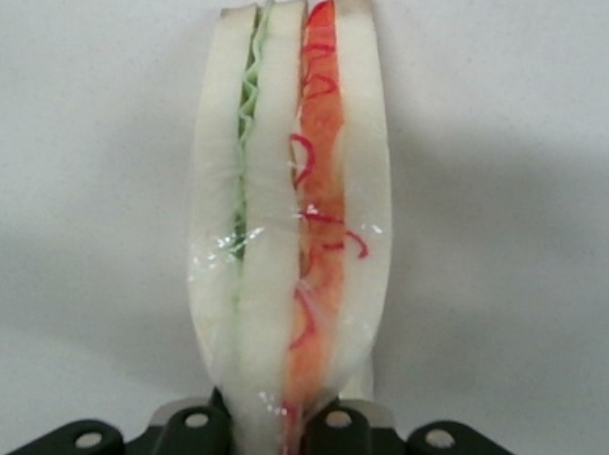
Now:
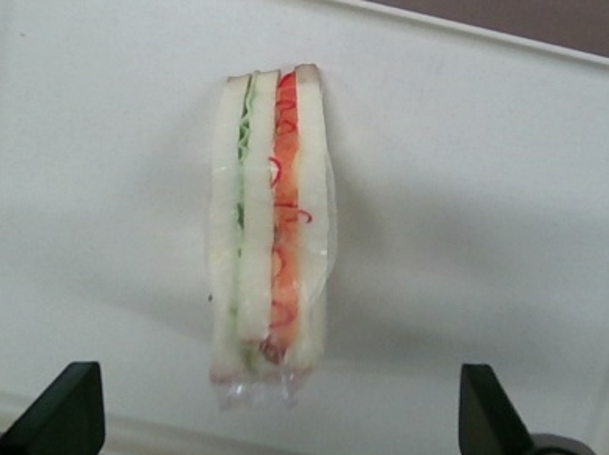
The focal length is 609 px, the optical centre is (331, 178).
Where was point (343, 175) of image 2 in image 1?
[402, 152]
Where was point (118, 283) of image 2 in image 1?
[72, 309]
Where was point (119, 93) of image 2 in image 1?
[59, 27]
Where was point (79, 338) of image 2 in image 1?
[23, 383]
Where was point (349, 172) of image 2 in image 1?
[412, 147]
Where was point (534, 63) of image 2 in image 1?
out of view
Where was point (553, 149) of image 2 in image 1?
out of view
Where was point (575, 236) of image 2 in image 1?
out of view
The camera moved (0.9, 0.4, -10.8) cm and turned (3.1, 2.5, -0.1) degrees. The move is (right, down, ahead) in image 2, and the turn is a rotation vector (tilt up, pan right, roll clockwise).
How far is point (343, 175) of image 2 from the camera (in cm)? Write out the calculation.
Match in image 1: (402, 152)
Lens distortion: small
With the camera's turn undone = (402, 152) rotated by (-3.1, -2.5, 0.1) degrees = (375, 185)
Disparity in x = 375 - 343 = 32 px
Pixels from centre = 375 - 331 = 44 px
Depth = (focal length · move right - pixels from centre · move ahead) / disparity = (609 · 0.9 - 44 · (-10.8)) / 32 = (548.1 - (-475.2)) / 32 = 1023.3 / 32 = 32.0 cm
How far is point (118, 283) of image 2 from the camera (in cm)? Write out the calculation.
Match in image 1: (72, 309)
Lens distortion: small
With the camera's turn undone = (72, 309) rotated by (-3.1, -2.5, 0.1) degrees = (36, 346)
Disparity in x = 36 - 118 = -82 px
Pixels from centre = 36 - 331 = -295 px
Depth = (focal length · move right - pixels from centre · move ahead) / disparity = (609 · 0.9 - (-295) · (-10.8)) / (-82) = (548.1 - 3186) / (-82) = -2637.9 / (-82) = 32.2 cm
